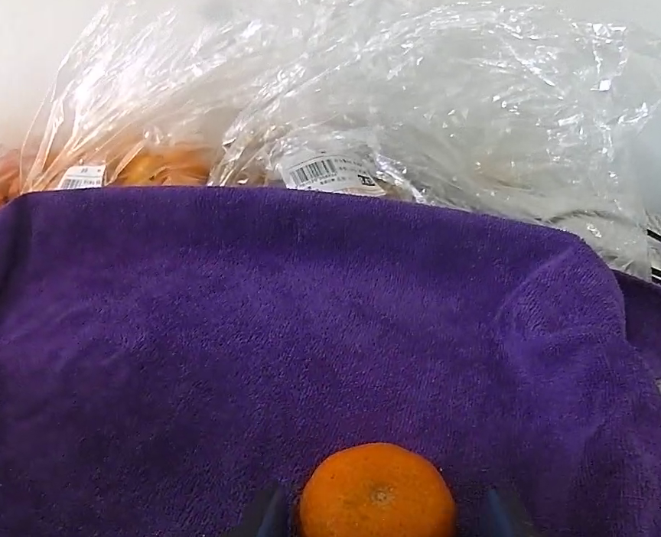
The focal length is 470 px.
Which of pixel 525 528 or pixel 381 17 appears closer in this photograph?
pixel 525 528

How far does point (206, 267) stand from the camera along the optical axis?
0.750ft

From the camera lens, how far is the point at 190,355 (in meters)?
0.178

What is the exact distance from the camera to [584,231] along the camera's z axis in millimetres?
243

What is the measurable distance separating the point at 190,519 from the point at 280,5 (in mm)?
303

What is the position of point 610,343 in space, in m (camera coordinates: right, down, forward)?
(0.089, 0.020, 0.130)

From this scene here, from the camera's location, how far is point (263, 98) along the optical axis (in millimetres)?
305

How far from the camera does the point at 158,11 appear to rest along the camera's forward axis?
0.279m

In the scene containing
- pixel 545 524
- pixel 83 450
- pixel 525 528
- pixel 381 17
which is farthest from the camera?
pixel 381 17

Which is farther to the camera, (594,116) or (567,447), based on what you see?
(594,116)

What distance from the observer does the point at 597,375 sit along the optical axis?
12.3cm

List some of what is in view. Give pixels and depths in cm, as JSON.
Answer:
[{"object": "purple towel", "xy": [239, 343], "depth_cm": 18.2}]

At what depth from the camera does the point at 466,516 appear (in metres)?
0.117

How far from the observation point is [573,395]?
5.01 inches

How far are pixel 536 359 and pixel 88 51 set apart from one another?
0.363 m

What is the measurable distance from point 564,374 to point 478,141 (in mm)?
178

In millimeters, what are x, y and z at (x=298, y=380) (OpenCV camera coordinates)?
(-12, 39, 165)

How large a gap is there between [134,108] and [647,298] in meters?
0.341
